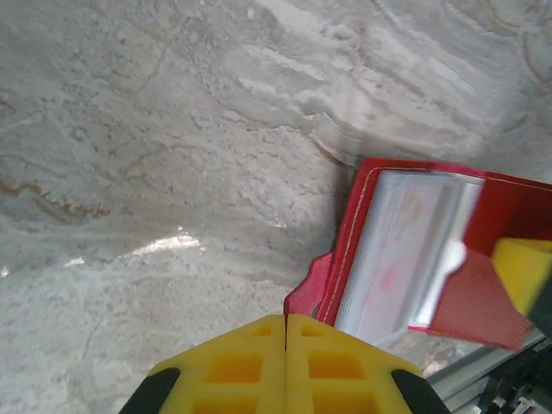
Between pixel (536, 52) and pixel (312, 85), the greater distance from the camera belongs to pixel (536, 52).
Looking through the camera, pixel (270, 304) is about 14.9 centimetres away.
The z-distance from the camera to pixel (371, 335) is 18.5 centimetres.
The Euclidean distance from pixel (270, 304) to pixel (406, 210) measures 7.7 centimetres.
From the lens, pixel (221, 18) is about 9.7 centimetres away.
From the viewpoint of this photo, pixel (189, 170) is 10.9 centimetres away.
